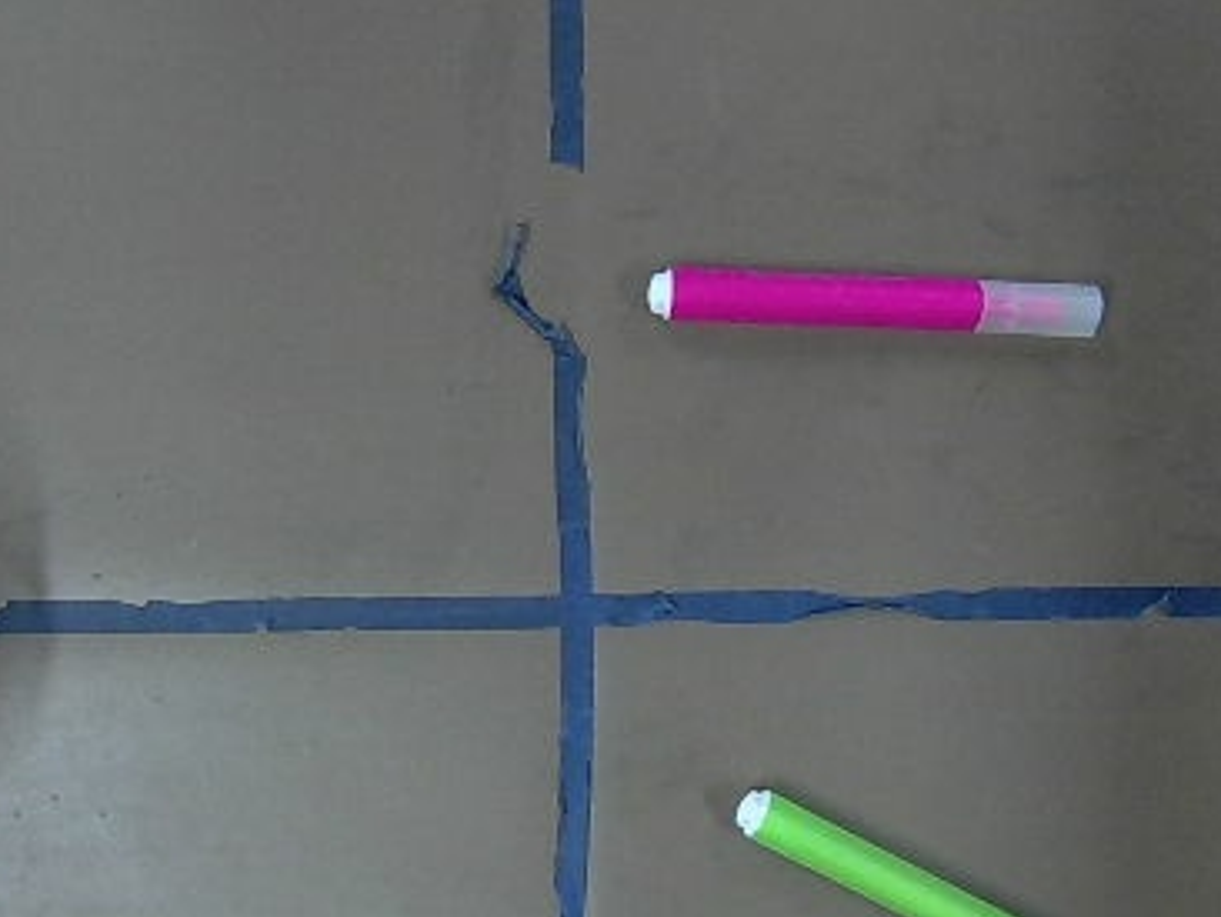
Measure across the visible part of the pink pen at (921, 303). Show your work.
Real size: about 13.5 cm
Endpoints: (648, 291), (1101, 312)
Size in pixels = sqrt((1101 - 648)^2 + (312 - 291)^2) = 453 px
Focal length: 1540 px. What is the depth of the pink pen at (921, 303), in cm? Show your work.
Distance = focal length * real size / size in pixels = 1540 * 13.5 / 453 = 45.9 cm
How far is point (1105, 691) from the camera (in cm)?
47.4
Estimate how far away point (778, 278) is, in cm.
46.0
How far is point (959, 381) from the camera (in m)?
0.470
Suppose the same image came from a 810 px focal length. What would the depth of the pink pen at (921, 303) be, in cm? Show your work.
Distance = focal length * real size / size in pixels = 810 * 13.5 / 453 = 24.1 cm
